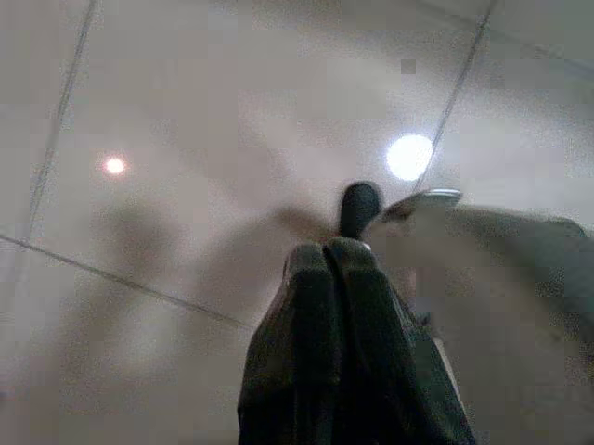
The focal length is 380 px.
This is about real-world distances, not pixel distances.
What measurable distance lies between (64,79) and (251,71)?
0.297 m

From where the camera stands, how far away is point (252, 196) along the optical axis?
604 mm

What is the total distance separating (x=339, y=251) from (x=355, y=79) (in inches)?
21.56

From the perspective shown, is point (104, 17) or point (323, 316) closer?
point (323, 316)

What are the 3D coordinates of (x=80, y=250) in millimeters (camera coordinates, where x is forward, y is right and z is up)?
(634, -369, -48)

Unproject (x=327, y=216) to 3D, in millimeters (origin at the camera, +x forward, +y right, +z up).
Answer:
(611, 44, 9)

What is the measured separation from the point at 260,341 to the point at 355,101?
1.847 feet

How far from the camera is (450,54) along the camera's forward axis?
57.8 centimetres

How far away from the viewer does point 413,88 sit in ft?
1.921

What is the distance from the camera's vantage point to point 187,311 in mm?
642

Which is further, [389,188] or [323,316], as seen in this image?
[389,188]

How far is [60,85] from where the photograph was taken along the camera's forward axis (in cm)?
59.6

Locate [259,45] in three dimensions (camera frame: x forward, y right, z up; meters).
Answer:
(0.575, -0.061, 0.269)

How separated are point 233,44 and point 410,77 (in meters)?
0.277

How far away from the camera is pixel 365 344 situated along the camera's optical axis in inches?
2.46

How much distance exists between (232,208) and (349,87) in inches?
10.33

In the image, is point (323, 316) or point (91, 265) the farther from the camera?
point (91, 265)

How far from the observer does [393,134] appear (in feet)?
1.957

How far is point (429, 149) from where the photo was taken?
1.974 ft

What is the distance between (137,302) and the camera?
0.650 m

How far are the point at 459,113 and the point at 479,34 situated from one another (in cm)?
11.9
